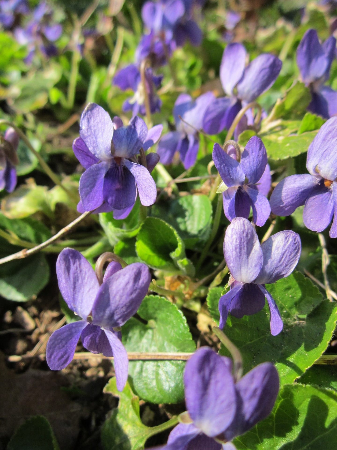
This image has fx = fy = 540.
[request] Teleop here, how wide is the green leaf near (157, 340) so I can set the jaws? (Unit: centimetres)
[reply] About 1.2 centimetres.
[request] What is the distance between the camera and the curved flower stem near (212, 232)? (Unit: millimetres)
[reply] It's 108 millimetres away.
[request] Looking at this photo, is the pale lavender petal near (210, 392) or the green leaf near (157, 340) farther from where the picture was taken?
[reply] I'd go with the green leaf.
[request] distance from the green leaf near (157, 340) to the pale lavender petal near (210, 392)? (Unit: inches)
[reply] Around 1.4 inches.
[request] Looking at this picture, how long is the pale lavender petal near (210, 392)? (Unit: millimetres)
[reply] Around 11 millimetres, longest side.
